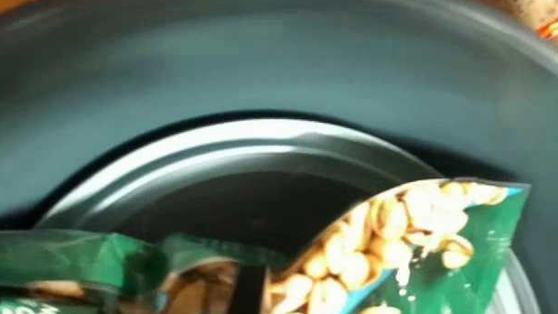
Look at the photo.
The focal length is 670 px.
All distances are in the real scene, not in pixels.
Q: How much is the distance from point x=420, y=266 to point x=376, y=146?
A: 0.047 meters
Q: Point x=102, y=148 is how far from point x=175, y=8?
A: I get 0.078 meters.
Q: What's the camera depth reading for point x=102, y=148?
A: The camera is 0.229 meters from point x=102, y=148.
Q: Distance from camera to point x=175, y=8: does it exceed 0.3 meters? Return a boolean.
A: False
Q: How far away does point x=413, y=24 sit from the point where this was shot?
A: Somewhere near 0.173 meters.
Q: What's the depth to point x=197, y=28?
A: It's roughly 0.176 meters from the lens.
Q: For this image, determine the depth of point x=119, y=117.
A: It's 0.218 meters away.
Q: Estimate the distance from the camera to point x=420, y=266.
A: Around 0.229 meters.
